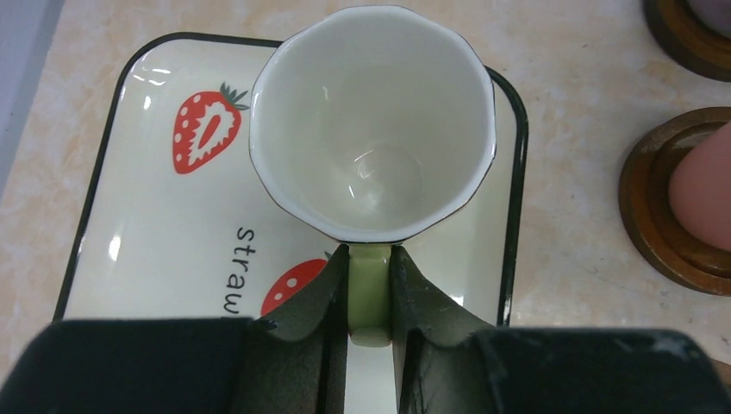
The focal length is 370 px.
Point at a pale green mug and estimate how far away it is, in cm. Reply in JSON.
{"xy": [371, 137], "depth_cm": 16.7}
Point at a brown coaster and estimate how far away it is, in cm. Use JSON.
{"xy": [691, 43], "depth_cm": 22.4}
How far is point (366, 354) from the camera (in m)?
0.220
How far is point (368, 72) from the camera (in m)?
0.145
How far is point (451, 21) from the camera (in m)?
0.252
